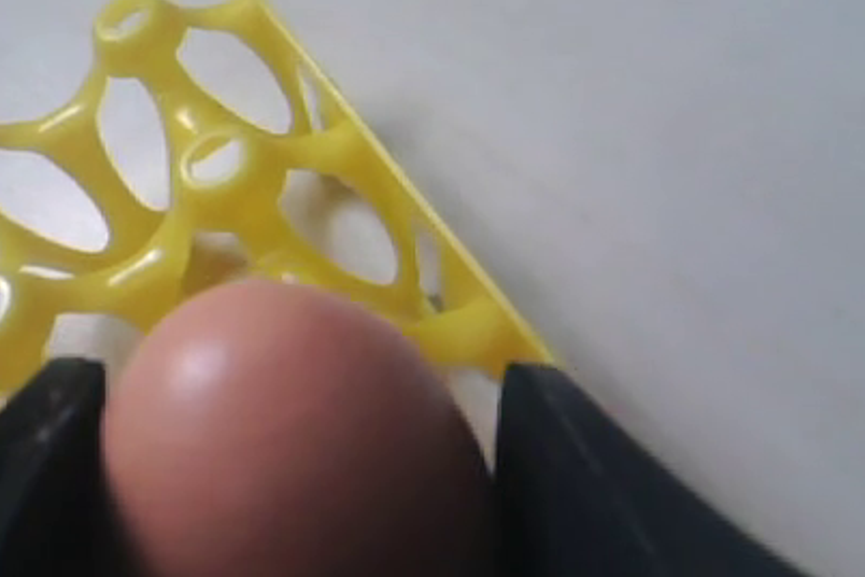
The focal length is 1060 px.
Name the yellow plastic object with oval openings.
An egg tray
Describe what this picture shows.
A brown egg sits between two dark gripper fingers, with a yellow plastic egg tray on a pale surface behind it.
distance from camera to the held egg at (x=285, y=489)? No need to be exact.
10 centimeters
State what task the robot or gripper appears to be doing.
It seems to be moving an egg to or from a tray.
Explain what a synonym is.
A synonym is a word that means the same, or nearly the same, as another word.
